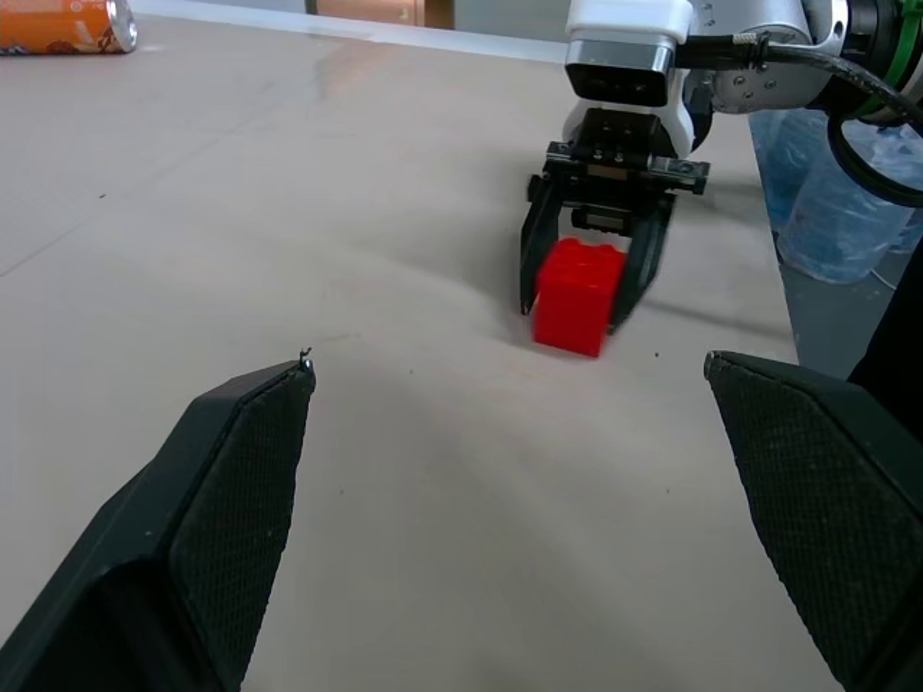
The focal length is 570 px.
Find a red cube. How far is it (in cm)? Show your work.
Location: (581, 274)
Edge pixels: (560, 348), (588, 245)
Span in pixels = √((588 - 560)² + (348 - 245)²) = 107 px
Physical span ≈ 4.6 cm
Distance = focal length × physical span / span in pixels = 570 × 4.6 / 107 = 24.5 cm
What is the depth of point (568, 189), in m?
0.283
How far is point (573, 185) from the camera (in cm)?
28.1
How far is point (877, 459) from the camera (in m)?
0.064
